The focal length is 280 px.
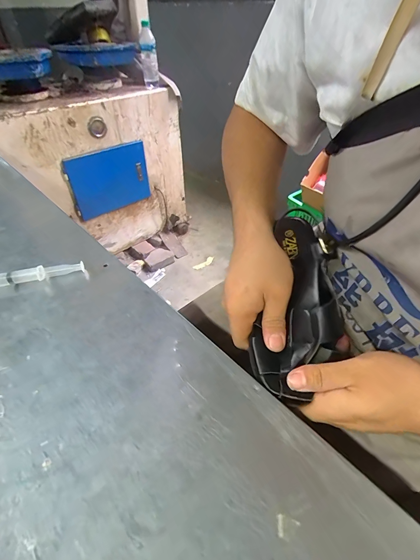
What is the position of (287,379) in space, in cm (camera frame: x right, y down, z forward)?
(7.6, 9.8, 27.6)

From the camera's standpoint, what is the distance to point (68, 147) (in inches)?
45.91

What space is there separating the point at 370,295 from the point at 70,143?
4.234 feet

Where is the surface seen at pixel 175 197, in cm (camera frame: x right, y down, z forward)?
(-20.4, -48.4, 165.7)

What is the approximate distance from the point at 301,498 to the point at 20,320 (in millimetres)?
336

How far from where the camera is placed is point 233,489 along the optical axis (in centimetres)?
21.4

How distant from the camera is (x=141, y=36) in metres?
1.213

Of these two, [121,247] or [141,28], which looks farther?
[121,247]

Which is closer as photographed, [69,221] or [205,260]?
[69,221]

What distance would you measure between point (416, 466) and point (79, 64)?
1836 mm

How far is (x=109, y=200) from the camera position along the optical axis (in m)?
1.382

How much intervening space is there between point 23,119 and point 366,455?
142.2 centimetres

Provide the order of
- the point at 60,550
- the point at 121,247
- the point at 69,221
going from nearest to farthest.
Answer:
the point at 60,550 → the point at 69,221 → the point at 121,247

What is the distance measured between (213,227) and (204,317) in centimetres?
148.1

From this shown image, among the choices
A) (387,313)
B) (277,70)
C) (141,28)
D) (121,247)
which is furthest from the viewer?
(121,247)

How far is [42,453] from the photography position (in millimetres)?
229

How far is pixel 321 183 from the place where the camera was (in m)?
1.221

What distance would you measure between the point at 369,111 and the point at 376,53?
0.123 ft

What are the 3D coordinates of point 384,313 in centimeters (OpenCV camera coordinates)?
(16.2, 3.1, 26.0)

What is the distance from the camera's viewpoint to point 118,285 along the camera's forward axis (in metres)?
0.369

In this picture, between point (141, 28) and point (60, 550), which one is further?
point (141, 28)

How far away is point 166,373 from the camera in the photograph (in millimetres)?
281

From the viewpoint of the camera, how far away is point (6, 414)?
0.828 ft
